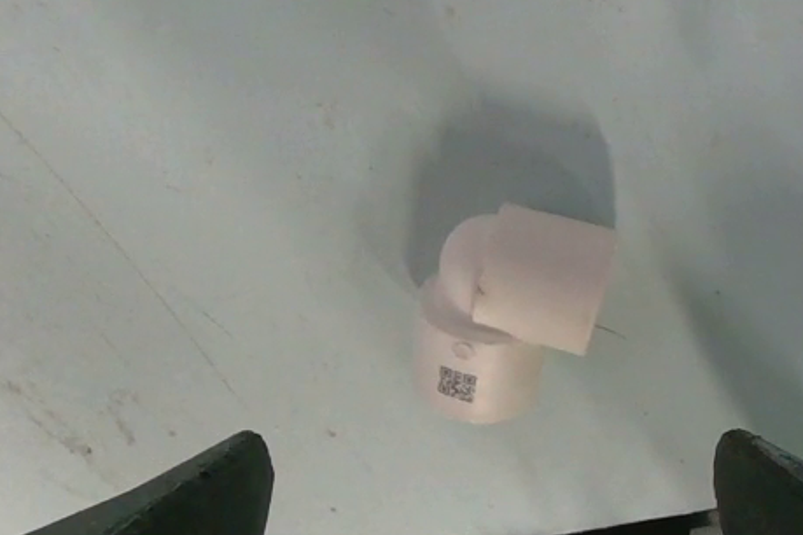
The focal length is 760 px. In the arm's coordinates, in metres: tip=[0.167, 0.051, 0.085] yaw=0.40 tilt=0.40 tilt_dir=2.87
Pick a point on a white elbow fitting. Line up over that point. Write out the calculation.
White elbow fitting: pixel (515, 291)
Spot straight below the gripper: (549, 319)
Error right in the image ≈ -0.008 m
Error up in the image ≈ 0.006 m
Image right, in the arm's axes = (cos(yaw), sin(yaw)) = (cos(0.40), sin(0.40)) = (0.921, 0.389)
Image up, in the arm's axes = (-sin(yaw), cos(yaw)) = (-0.389, 0.921)
Move = error right · image right + error up · image up = -0.008 · (0.921, 0.389) + 0.006 · (-0.389, 0.921) = (-0.010, 0.002) m
Target = tip + move = (0.167, 0.051) + (-0.010, 0.002) = (0.157, 0.053) m
Length of the move = √((-0.010)² + 0.002²) = 0.010 m
Lined up to begin with (within 0.02 m)? 0.010 < 0.02, so yes
